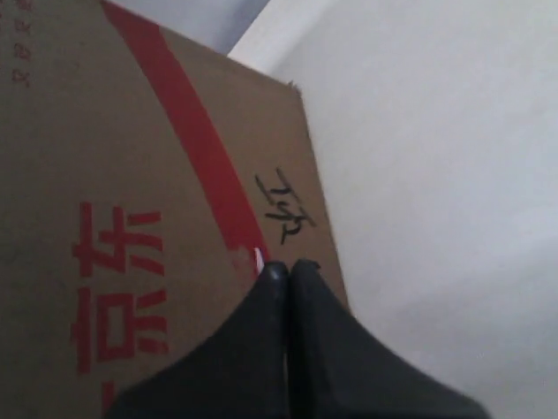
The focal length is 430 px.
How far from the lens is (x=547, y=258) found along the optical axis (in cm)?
18.5

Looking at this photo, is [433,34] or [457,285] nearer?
[457,285]

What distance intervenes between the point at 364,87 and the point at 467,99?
0.217 ft

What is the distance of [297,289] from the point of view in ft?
0.321

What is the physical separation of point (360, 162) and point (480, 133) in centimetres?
7.0

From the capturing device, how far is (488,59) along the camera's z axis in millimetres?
211

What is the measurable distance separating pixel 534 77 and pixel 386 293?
0.127 metres

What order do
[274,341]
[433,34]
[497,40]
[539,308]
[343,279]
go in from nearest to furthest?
[274,341]
[539,308]
[497,40]
[433,34]
[343,279]

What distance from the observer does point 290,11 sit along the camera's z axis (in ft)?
1.053

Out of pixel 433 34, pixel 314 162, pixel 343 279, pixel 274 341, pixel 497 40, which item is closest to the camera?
pixel 274 341

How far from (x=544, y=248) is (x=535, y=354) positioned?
1.73 inches

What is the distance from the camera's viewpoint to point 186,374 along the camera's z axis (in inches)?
2.47

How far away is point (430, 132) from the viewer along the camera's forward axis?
0.230 metres

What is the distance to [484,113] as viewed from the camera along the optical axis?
0.210m

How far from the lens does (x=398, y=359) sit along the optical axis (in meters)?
0.072

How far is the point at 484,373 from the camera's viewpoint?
199 mm

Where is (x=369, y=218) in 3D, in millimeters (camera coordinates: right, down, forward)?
(52, 5, 252)

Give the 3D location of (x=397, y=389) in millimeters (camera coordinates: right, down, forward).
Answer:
(16, 24, 60)

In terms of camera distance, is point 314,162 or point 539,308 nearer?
point 539,308

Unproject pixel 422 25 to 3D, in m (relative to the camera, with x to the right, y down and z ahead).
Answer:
(0.080, -0.102, 0.240)

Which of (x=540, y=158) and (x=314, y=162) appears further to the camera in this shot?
(x=314, y=162)

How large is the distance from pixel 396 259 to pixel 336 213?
0.163 ft

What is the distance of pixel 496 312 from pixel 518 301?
0.42 inches
